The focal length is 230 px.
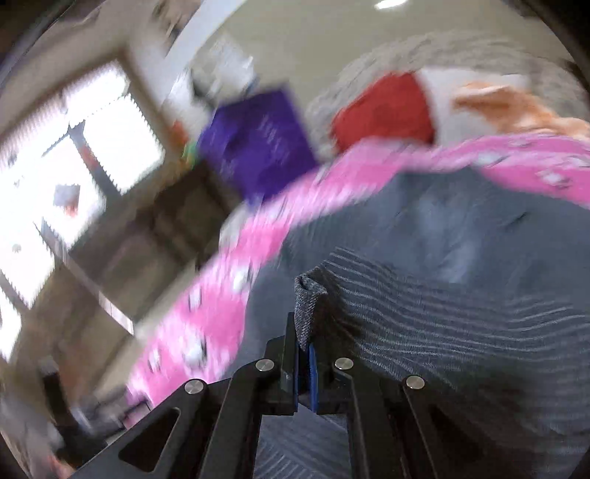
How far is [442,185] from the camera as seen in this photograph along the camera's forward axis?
211 mm

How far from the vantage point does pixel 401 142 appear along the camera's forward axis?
50.2cm

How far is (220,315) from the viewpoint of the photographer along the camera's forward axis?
300mm

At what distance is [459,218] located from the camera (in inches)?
7.14

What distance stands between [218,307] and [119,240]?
2247mm

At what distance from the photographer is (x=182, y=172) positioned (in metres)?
1.622

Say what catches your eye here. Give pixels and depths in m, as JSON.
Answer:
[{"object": "jacket", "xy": [461, 258], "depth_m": 0.165}]

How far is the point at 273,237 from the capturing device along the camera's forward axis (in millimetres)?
361

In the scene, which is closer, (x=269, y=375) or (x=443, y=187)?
(x=269, y=375)

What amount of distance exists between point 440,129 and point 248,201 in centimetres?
64.5

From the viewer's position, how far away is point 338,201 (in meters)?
0.312

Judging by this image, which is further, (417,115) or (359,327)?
(417,115)

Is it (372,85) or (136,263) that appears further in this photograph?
(136,263)

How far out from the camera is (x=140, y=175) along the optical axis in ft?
6.340

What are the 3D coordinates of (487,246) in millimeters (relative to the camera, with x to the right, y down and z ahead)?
(169, 2, 148)

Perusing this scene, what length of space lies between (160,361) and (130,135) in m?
2.546

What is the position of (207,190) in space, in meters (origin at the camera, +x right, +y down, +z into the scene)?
(-0.987, -0.568, 2.403)

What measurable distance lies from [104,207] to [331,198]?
7.840 ft
